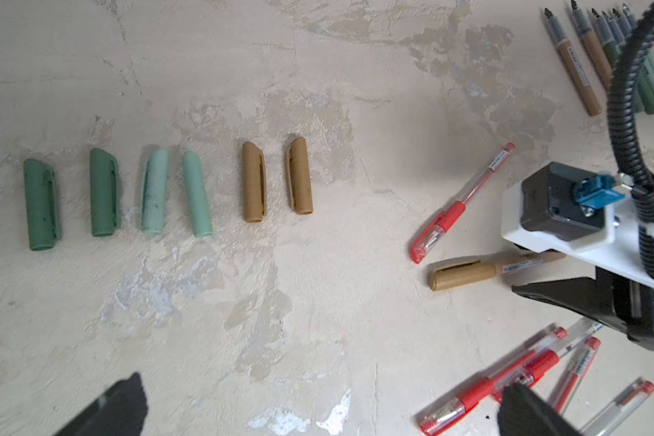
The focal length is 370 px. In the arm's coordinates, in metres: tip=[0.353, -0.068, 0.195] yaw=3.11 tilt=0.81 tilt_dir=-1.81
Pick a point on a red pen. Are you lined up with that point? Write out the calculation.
Red pen: pixel (436, 231)
Where the gripper would land if it went straight down: (262, 355)
Gap right in the image: about 0.139 m
Gap up in the image: about 0.087 m
Image right, in the arm's axes = (cos(yaw), sin(yaw)) = (cos(3.11), sin(3.11)) = (-1.000, 0.032)
Image up, in the arm's axes = (-sin(yaw), cos(yaw)) = (-0.032, -1.000)
Move = gap right * image right + gap up * image up = 0.139 * (-1.000, 0.032) + 0.087 * (-0.032, -1.000) = (-0.142, -0.083) m
Target = tip + move = (0.353, -0.068) + (-0.142, -0.083) = (0.211, -0.151) m
Length of the move = sqrt((-0.142)^2 + (-0.083)^2) = 0.164 m
Lined up (within 0.02 m)? 0.164 >= 0.02, so no
